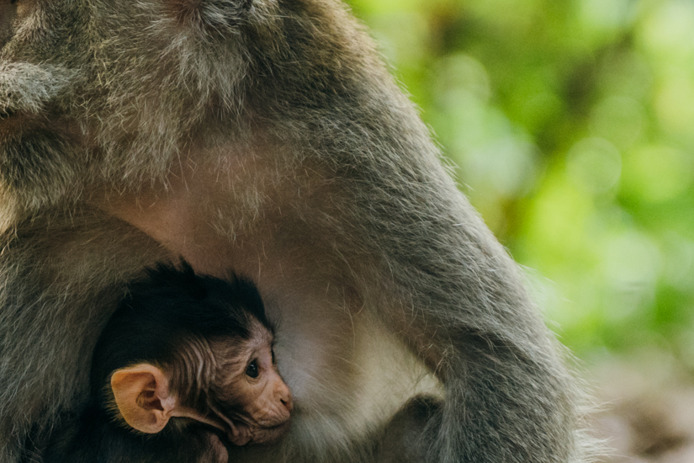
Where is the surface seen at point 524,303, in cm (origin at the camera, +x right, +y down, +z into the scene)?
(36, 15, 300)

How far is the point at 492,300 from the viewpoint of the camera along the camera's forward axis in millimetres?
2902

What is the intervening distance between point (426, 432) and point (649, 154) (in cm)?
866

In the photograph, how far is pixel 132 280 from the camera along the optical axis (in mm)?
2988

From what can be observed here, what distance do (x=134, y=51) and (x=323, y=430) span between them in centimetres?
88

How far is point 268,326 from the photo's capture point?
2987mm

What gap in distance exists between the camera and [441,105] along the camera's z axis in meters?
11.0

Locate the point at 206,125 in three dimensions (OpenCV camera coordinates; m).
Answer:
(-0.29, -0.22, 2.92)

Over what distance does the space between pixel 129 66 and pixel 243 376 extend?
668 mm

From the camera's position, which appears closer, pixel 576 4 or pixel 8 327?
pixel 8 327

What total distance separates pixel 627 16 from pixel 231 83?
27.8 ft

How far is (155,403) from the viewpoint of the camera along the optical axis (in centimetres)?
276

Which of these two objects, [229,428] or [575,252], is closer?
[229,428]

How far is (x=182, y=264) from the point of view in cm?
294

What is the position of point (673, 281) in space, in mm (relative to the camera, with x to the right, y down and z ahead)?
(2524, 395, 11381)

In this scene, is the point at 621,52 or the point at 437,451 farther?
the point at 621,52

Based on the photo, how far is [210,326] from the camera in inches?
111

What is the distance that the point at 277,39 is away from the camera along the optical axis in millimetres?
2931

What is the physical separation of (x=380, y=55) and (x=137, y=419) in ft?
3.48

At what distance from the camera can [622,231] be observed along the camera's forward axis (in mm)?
11527

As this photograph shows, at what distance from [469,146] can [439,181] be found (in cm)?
829
